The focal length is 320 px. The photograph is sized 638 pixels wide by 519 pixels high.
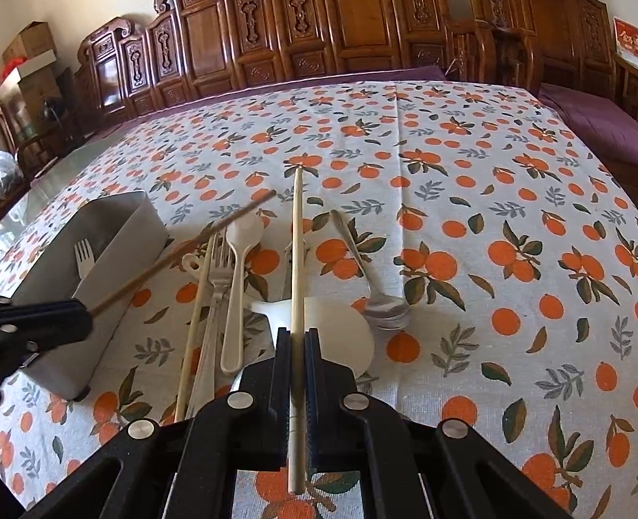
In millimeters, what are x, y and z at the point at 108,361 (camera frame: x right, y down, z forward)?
(-166, 82, 203)

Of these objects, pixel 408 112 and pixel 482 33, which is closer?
pixel 408 112

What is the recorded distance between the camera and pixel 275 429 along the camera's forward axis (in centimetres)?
7.1

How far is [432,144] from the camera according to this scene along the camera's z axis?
1.157ft

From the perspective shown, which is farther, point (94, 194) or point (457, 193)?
point (94, 194)

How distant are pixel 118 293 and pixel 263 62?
1.28m

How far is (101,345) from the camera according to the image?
0.675 ft

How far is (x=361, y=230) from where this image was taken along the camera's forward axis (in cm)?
26.3

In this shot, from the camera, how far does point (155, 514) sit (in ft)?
0.15

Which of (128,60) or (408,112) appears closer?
(408,112)

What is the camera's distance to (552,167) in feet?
0.95

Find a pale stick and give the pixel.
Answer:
[296,248]

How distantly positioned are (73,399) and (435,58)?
54.13 inches

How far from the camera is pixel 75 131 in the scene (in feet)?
4.71

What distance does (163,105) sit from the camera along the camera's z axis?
1.36 m

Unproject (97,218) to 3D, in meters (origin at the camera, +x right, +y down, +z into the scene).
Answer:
(-0.261, -0.049, 0.306)

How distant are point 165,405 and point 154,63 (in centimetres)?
169.8

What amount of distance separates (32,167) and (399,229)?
6.586 feet
